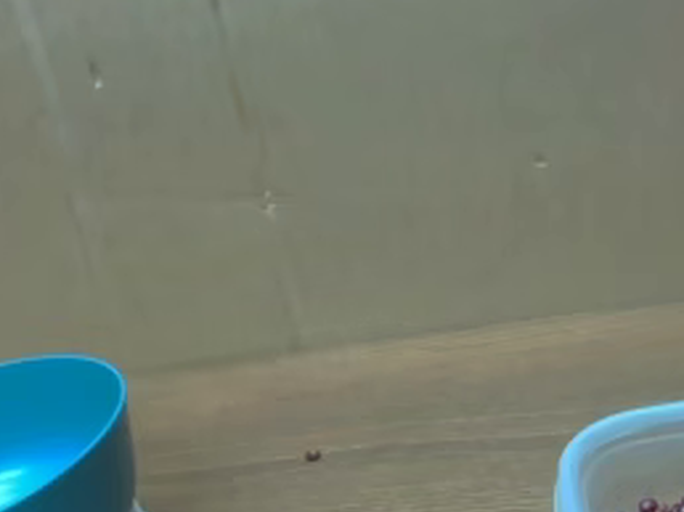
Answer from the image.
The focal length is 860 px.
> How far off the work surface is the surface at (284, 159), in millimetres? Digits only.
143
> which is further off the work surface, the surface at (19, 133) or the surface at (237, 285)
surface at (19, 133)
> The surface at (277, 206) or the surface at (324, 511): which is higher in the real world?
surface at (277, 206)
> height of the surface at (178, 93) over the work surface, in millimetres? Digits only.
200
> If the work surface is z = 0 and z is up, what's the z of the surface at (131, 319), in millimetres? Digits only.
44
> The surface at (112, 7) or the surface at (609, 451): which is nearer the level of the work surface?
surface at (609, 451)
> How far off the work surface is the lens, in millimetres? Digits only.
258
